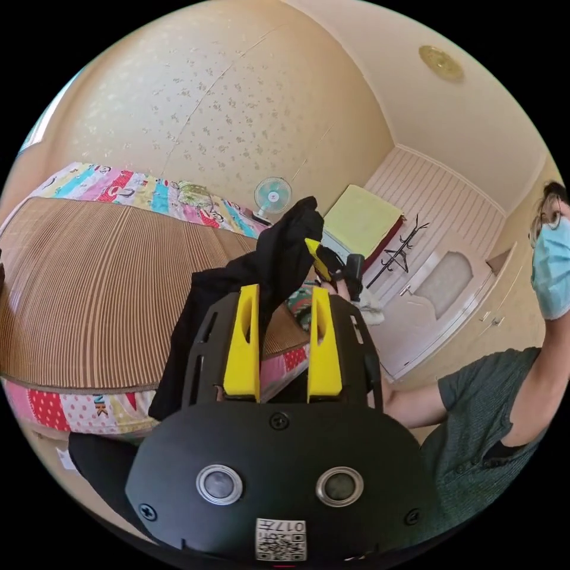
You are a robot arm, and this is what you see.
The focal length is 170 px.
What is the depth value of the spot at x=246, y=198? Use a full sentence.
In camera coordinates, the spot at x=246, y=198 has a depth of 1.89 m.
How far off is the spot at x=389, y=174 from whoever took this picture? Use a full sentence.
The depth of the spot at x=389, y=174 is 2.42 m.
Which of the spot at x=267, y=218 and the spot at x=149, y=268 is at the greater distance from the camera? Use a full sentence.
Looking at the spot at x=267, y=218 and the spot at x=149, y=268, the one further back is the spot at x=267, y=218.
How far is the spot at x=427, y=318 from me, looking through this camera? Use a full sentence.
From the lens, the spot at x=427, y=318 is about 2.10 m away.
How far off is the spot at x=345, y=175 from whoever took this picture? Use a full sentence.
The spot at x=345, y=175 sits 2.38 m from the camera.
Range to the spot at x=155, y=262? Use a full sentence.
From the lens, the spot at x=155, y=262 is about 0.51 m away.
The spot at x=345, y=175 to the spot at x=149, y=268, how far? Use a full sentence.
The spot at x=149, y=268 lies at a distance from the spot at x=345, y=175 of about 3.07 m.
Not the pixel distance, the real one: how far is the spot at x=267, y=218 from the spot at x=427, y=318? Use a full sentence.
As the crow flies, the spot at x=267, y=218 to the spot at x=427, y=318 is 2.84 m.
